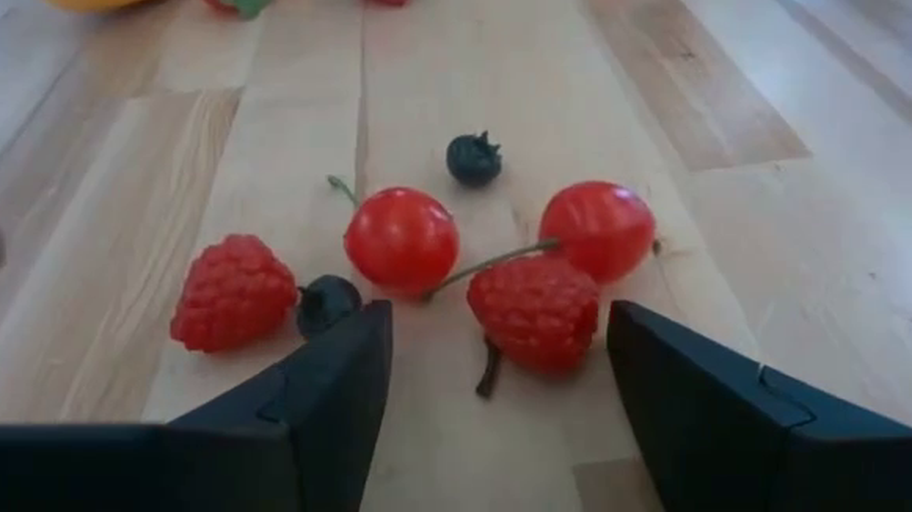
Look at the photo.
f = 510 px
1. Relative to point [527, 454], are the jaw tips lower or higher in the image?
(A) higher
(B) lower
(A)
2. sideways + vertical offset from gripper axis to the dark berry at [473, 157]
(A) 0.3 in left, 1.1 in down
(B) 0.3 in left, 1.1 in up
(B)
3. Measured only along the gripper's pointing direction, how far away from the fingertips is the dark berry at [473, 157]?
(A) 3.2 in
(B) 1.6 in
(B)
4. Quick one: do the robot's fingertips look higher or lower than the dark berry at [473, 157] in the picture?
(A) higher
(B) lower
(B)
